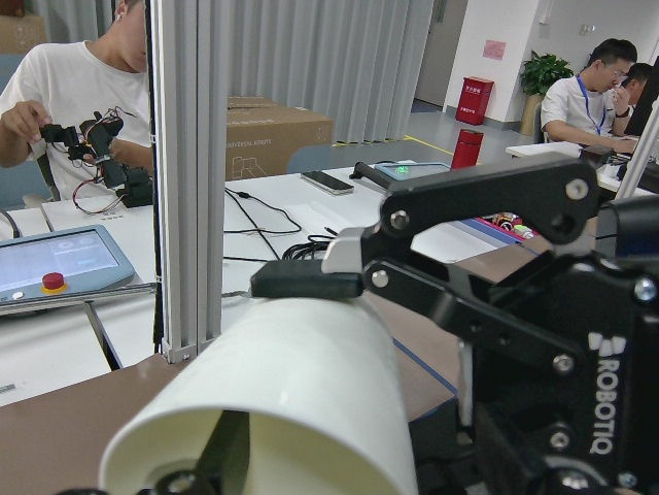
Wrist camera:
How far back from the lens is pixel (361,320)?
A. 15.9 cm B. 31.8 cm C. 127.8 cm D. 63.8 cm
A.

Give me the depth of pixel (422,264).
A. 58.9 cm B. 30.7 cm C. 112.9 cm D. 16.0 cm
D.

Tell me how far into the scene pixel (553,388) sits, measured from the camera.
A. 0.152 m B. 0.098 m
A.

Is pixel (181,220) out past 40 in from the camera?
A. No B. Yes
A.

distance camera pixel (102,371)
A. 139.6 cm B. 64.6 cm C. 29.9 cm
B.

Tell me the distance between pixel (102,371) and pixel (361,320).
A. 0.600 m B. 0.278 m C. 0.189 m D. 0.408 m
A.

